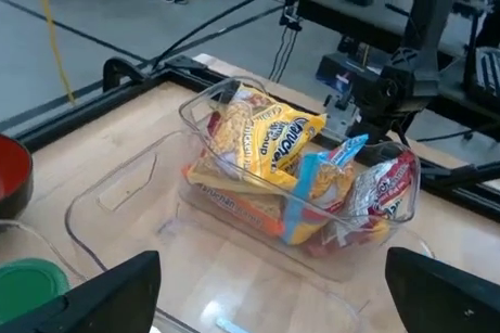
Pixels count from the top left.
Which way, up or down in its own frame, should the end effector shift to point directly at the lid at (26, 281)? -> It's down.
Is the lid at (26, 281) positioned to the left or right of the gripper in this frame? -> Left, that's it.
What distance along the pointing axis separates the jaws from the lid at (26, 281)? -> 60 millimetres more.
